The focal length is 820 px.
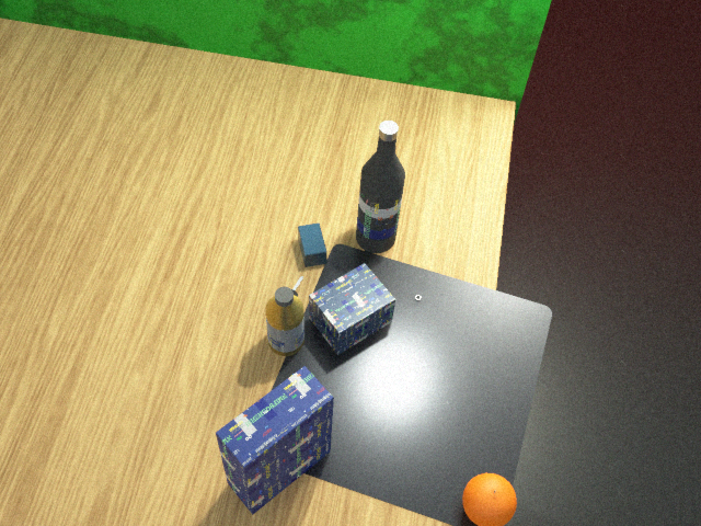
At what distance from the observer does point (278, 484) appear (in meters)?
1.250

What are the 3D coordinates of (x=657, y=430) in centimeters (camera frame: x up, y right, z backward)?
(-41.8, 76.8, -207.1)

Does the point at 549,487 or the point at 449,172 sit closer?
the point at 449,172

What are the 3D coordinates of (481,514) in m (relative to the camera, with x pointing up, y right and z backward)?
(-0.371, 0.193, -1.220)

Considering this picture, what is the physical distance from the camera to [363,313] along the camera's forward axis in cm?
137.8

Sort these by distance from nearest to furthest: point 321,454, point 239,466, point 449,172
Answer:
point 239,466
point 321,454
point 449,172

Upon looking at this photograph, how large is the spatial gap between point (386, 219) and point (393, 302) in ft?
0.507

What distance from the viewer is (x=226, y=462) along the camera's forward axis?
118.5 centimetres

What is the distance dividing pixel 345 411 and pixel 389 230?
339 mm

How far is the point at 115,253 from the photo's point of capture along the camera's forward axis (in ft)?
4.980

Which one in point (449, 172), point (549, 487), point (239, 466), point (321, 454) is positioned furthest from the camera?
point (549, 487)

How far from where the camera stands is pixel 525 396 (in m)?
1.394

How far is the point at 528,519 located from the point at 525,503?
1.52 inches

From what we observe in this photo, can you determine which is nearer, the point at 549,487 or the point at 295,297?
the point at 295,297

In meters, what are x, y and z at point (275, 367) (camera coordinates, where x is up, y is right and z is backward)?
(-0.179, -0.128, -1.404)

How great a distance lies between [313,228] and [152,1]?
63.9 cm

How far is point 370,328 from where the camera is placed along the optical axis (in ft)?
4.667

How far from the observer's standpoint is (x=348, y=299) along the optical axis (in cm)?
139.3

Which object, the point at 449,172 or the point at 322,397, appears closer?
the point at 322,397

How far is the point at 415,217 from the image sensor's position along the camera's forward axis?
5.231 feet

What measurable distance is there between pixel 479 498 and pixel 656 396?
107.8cm

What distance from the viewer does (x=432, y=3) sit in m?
1.610

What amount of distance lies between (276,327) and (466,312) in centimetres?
35.8
